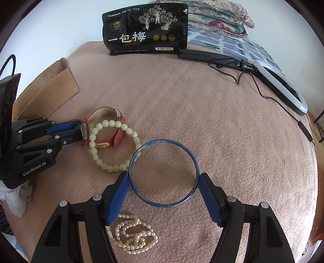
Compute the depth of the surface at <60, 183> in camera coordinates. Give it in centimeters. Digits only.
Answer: 11.6
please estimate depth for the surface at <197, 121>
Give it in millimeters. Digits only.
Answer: 160
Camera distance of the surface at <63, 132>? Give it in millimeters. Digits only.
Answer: 126
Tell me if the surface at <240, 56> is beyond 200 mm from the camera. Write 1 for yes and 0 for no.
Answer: 1
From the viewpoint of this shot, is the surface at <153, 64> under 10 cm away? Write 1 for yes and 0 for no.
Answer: 0
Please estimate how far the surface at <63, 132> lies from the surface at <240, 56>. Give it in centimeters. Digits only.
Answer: 59.3
